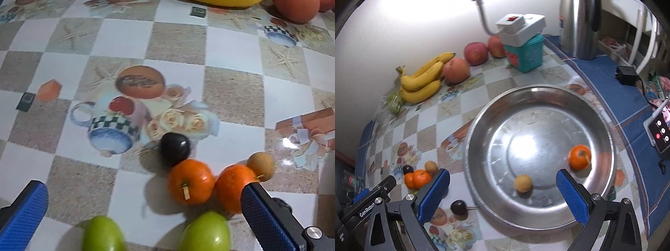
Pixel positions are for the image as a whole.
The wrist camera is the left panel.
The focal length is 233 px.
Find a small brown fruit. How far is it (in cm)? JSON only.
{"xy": [260, 166], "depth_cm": 17.0}
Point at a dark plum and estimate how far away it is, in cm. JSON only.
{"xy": [174, 148], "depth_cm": 18.7}
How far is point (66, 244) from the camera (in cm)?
17.7
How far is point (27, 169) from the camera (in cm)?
21.2
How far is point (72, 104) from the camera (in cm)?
23.9
